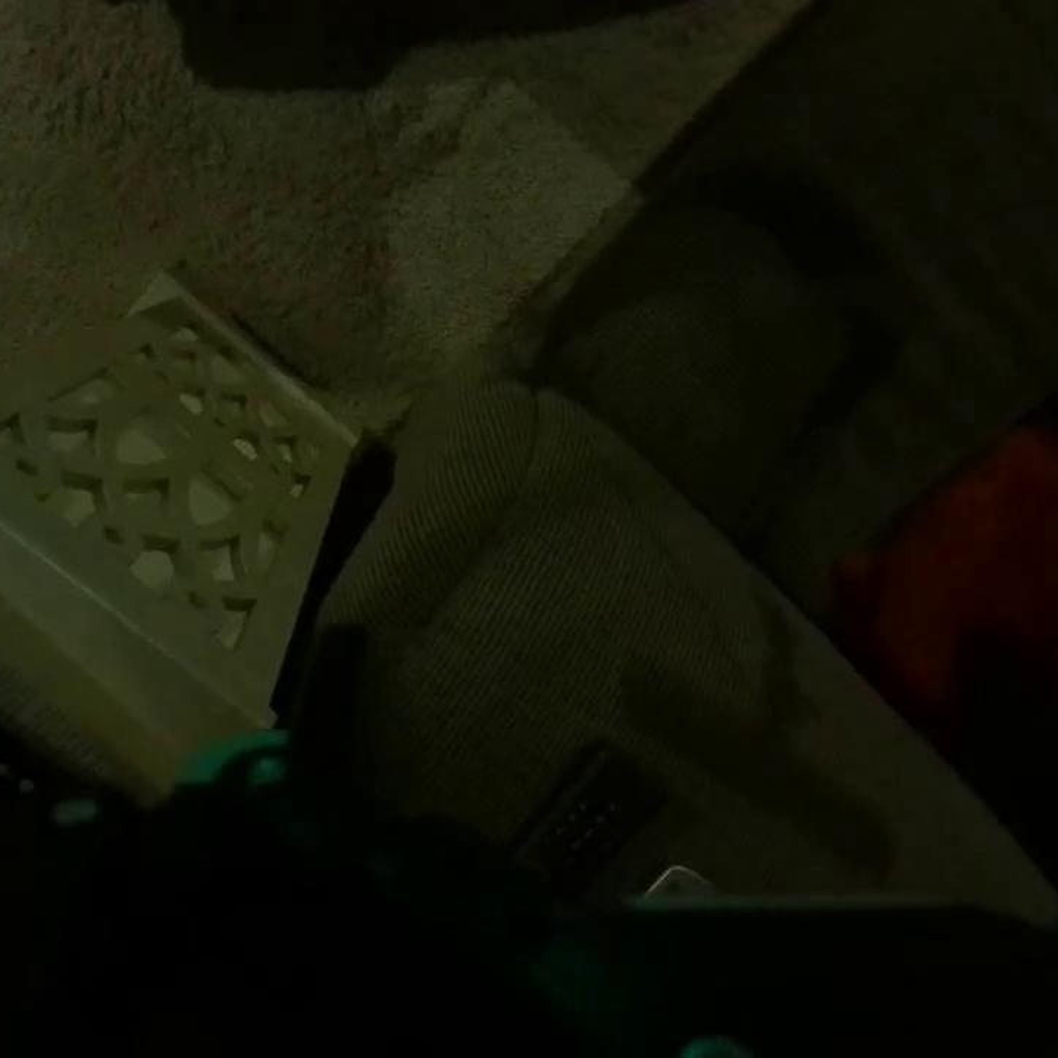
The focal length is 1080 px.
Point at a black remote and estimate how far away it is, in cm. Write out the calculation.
Pixel: (591, 814)
Edge pixels: (550, 791), (622, 849)
Size in the image = sqrt((622 - 550)^2 + (849 - 791)^2) = 92 px
Actual size: about 5.2 cm
Depth = focal length * actual size / size in the image = 1080 * 5.2 / 92 = 61.0 cm
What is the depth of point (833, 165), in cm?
79.9
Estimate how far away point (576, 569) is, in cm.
66.2
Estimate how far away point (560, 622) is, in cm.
64.3
